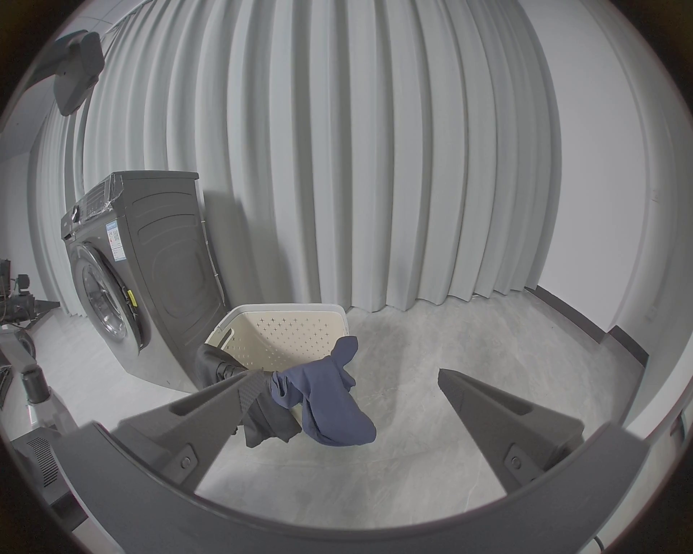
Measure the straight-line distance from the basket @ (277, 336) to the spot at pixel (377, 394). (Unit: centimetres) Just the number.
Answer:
42.9
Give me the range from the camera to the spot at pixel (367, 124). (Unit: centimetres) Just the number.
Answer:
70.5
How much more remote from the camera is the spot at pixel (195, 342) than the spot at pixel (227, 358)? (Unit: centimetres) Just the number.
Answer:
14.7
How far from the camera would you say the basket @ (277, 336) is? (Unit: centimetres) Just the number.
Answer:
63.0
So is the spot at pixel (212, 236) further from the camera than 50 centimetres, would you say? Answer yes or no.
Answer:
Yes.
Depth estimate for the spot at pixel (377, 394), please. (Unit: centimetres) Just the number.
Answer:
63.7
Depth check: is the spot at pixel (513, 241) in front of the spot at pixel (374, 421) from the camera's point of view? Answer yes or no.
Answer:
No.
